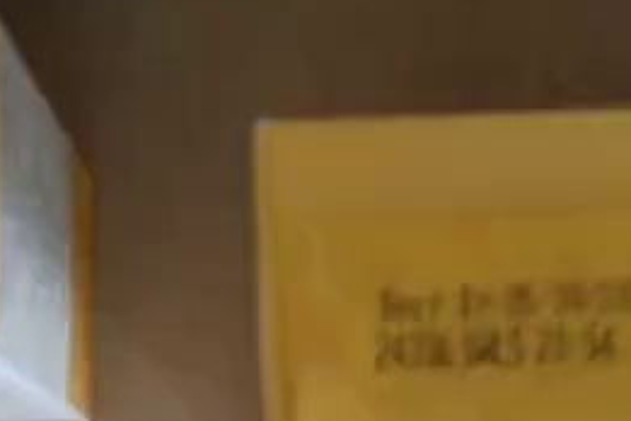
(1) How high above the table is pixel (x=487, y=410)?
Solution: Around 13.8 cm
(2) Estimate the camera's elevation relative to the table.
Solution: Around 29.5 cm
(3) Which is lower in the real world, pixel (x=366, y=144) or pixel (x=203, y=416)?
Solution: Pixel (x=203, y=416)
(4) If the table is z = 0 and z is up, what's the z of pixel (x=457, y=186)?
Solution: Around 13.8 cm
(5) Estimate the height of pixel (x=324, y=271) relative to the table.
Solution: Around 13.9 cm
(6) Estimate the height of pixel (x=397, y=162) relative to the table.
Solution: Around 13.7 cm
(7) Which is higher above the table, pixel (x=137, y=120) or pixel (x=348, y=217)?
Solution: Pixel (x=348, y=217)
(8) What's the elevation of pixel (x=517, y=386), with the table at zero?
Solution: Around 13.8 cm
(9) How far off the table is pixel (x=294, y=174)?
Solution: Around 13.8 cm
